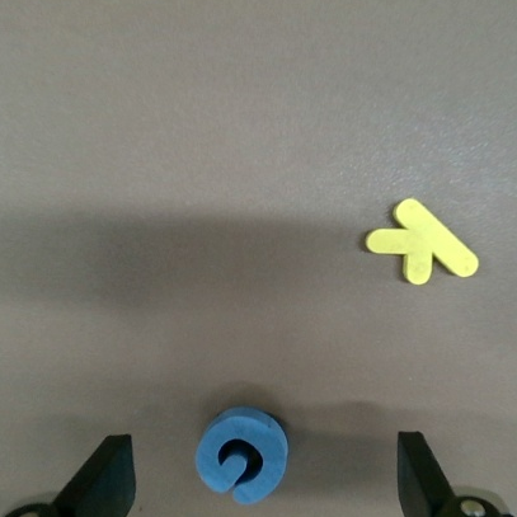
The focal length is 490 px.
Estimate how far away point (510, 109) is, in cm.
16.2
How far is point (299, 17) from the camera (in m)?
0.161
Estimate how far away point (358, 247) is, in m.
0.169
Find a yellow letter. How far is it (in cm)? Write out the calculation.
Position in the image: (422, 241)
Edge pixels: (403, 272), (446, 226)
Span in the image = √((446 − 403)² + (272 − 226)²) = 63 px
Actual span ≈ 2.1 cm
Distance from the camera = focal length × actual span ÷ span in the image = 490 × 2.1 ÷ 63 = 16.3 cm
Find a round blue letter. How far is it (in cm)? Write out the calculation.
Position in the image: (243, 452)
Edge pixels: (202, 435), (285, 472)
Span in the image = √((285 − 202)² + (472 − 435)²) = 91 px
Actual span ≈ 3.2 cm
Distance from the camera = focal length × actual span ÷ span in the image = 490 × 3.2 ÷ 91 = 17.2 cm
